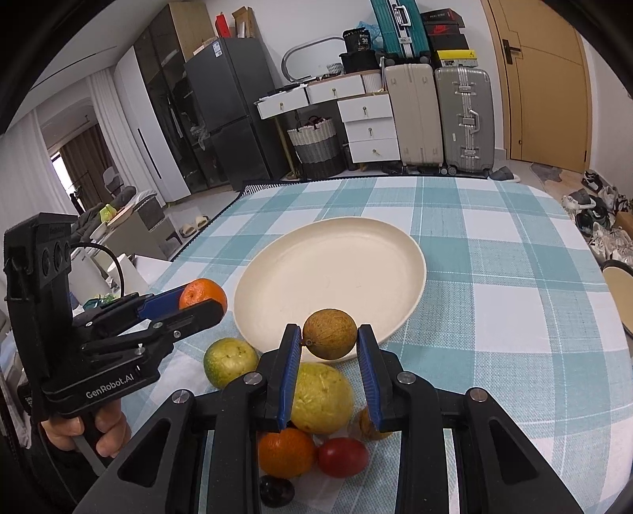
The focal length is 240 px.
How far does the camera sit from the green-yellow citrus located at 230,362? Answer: about 16.9 centimetres
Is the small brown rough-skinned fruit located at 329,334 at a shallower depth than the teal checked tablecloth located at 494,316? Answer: yes
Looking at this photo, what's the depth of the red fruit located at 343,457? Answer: about 11.6 centimetres
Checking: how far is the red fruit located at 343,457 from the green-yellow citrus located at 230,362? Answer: about 10.9 centimetres
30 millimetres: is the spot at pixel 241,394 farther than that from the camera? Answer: yes
